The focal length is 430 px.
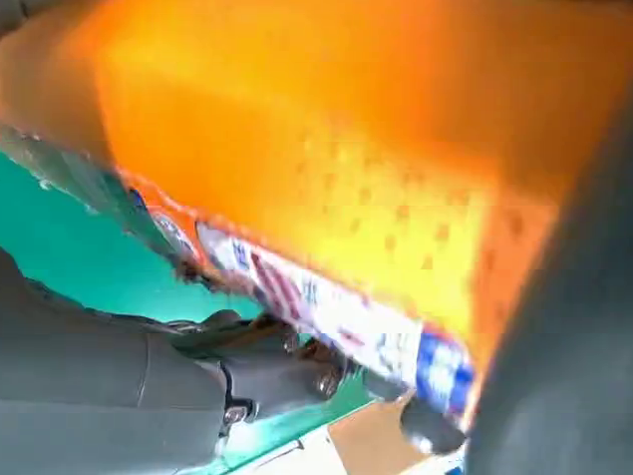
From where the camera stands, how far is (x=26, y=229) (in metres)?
0.26

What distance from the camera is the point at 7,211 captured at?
0.24m

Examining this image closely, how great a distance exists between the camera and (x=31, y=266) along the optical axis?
0.27 metres

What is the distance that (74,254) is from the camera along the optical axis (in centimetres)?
28.4

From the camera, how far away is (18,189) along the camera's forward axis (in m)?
0.24
